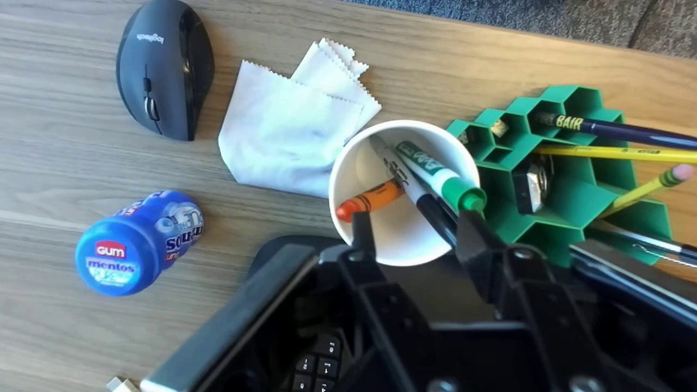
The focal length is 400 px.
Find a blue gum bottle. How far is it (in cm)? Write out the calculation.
Position in the image: (141, 239)
Endpoints: (79, 276), (202, 214)
Apparent size = √((202 − 79)² + (276 − 214)²) = 138 px
Actual size ≈ 10.0 cm
Depth = focal length × actual size ÷ apparent size = 400 × 10.0 ÷ 138 = 29.0 cm
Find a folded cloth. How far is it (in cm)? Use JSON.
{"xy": [293, 125], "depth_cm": 33.0}
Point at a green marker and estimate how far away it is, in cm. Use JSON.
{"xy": [440, 176], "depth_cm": 23.3}
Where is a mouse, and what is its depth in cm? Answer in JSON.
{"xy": [163, 71], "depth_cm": 29.4}
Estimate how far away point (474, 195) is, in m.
0.206
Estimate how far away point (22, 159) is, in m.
0.356
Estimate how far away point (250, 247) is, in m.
0.366
